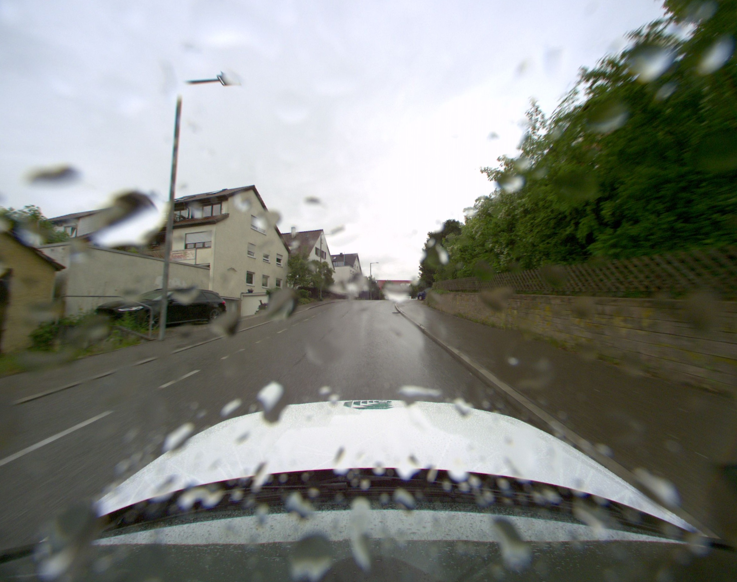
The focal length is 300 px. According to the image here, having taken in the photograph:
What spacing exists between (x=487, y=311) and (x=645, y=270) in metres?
6.33

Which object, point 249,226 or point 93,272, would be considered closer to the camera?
point 93,272

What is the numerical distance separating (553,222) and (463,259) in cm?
748

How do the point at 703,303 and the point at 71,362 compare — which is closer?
the point at 703,303

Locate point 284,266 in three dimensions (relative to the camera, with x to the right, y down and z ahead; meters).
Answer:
(-9.42, -2.67, 32.73)

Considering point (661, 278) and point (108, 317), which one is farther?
point (108, 317)

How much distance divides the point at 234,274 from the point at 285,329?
52.6ft

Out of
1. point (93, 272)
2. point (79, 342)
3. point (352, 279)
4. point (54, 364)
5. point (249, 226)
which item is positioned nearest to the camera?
point (54, 364)

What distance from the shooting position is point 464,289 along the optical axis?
14.3 metres

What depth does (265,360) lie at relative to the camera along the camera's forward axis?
21.1ft

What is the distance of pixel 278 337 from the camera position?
9.64 metres

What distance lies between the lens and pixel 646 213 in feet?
18.7

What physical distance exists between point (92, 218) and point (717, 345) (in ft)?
132

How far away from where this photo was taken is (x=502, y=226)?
426 inches

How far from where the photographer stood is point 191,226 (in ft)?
77.7

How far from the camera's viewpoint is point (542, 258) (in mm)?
9158

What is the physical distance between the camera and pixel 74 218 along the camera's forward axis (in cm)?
2659

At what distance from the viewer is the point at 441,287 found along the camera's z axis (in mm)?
18864

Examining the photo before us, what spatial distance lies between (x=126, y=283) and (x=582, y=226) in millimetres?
14880

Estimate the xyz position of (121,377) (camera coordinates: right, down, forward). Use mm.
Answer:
(-4423, 1534, 5216)

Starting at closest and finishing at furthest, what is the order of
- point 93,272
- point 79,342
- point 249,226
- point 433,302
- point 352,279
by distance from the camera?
point 79,342 → point 93,272 → point 433,302 → point 249,226 → point 352,279

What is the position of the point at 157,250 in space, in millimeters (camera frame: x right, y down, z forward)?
(-18980, -3567, 26123)

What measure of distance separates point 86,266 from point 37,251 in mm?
1419
